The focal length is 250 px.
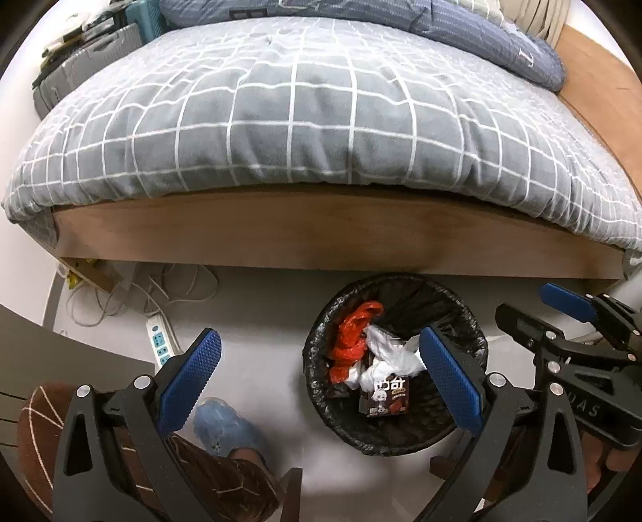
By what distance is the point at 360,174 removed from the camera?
0.183 metres

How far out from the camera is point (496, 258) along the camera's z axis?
0.327m

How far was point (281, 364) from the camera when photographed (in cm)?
54.3

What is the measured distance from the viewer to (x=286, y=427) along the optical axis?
0.476m

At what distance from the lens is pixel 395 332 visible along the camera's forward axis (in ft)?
1.602

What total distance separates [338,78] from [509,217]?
0.830 ft

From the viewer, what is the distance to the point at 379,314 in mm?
423

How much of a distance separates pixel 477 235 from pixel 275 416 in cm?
54.1

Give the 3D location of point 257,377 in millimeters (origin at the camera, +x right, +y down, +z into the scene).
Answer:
(-144, 267, 527)

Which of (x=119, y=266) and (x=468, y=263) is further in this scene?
(x=119, y=266)

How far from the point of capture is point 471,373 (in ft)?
0.230

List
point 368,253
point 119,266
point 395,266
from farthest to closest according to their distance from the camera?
1. point 119,266
2. point 395,266
3. point 368,253

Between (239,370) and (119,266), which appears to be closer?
(239,370)

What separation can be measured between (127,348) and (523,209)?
898 mm

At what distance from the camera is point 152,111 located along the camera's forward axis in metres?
0.155

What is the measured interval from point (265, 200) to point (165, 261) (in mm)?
258

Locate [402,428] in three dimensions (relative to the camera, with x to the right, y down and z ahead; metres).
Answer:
(0.136, 0.267, 0.320)

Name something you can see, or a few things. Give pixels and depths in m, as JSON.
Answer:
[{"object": "brown drink carton", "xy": [387, 396], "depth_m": 0.405}, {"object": "white power strip", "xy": [161, 341], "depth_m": 0.521}, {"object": "blue shoe cover", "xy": [225, 422], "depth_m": 0.433}, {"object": "wooden side board", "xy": [321, 233], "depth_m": 0.292}, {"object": "black liner", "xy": [317, 361], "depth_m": 0.316}, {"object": "red plastic bag", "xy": [351, 341], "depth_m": 0.410}]
